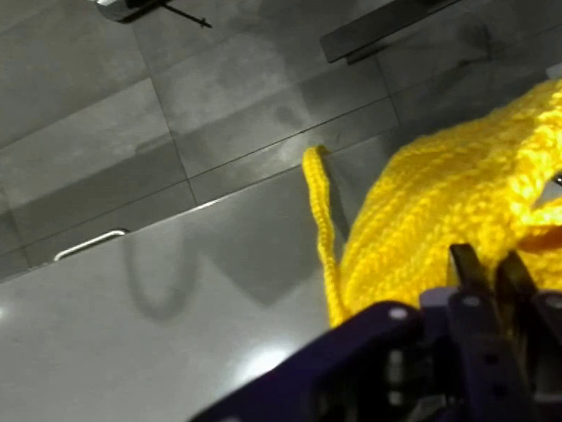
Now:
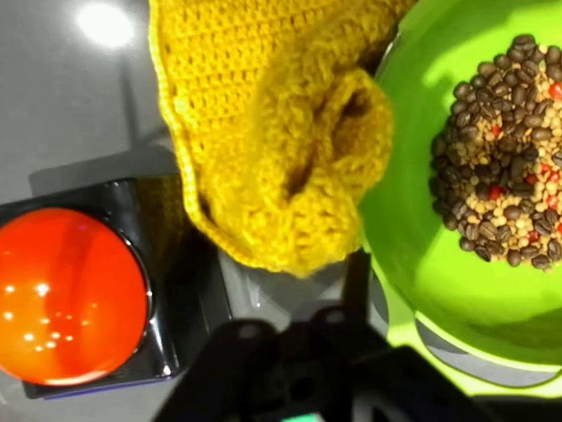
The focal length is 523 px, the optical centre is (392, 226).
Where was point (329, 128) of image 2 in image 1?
out of view
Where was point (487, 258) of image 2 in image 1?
out of view
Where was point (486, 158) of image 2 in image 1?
out of view
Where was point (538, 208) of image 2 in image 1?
out of view
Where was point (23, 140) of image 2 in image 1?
hidden
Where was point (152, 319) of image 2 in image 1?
out of view
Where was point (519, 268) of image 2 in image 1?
out of view
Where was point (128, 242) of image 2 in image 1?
out of view
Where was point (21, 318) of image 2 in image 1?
out of view
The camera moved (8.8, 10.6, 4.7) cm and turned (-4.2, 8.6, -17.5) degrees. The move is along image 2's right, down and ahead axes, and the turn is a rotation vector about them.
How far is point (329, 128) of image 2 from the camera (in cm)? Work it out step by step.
In image 1: out of view, so can't triangulate
Estimated depth: about 20.9 cm
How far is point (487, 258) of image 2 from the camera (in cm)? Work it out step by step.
In image 1: out of view, so can't triangulate
Estimated depth: about 30.4 cm
